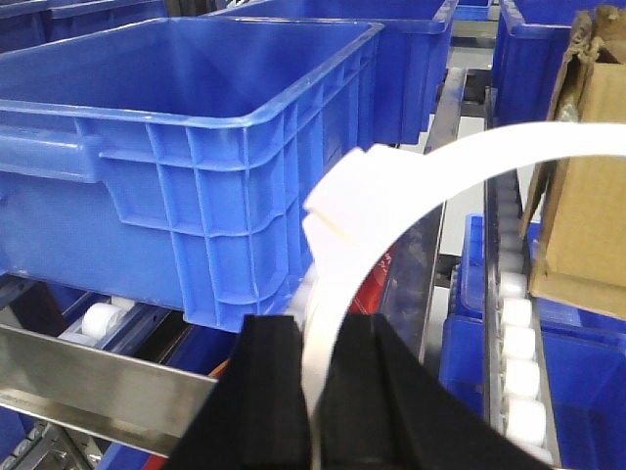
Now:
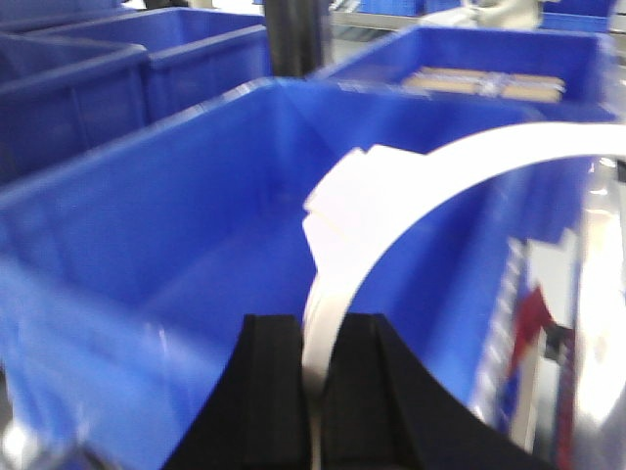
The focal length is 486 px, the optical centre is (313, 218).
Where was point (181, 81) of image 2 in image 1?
[83, 32]
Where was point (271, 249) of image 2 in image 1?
hidden
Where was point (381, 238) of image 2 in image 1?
on the gripper
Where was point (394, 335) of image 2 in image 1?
on the gripper
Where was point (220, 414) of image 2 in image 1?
on the gripper
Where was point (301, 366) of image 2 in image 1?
on the gripper
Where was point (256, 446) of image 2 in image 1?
on the gripper
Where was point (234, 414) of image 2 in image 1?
on the gripper
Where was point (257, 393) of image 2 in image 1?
on the gripper
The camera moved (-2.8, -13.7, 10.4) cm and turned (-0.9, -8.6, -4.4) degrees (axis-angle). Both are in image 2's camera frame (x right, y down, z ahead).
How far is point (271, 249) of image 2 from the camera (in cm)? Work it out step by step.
Match in image 1: hidden, so can't triangulate
Depth by eye ≈ 56.5 cm
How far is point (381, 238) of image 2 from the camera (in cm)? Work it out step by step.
Match in image 1: it moves with the camera, so can't triangulate
Depth by eye ≈ 10.5 cm
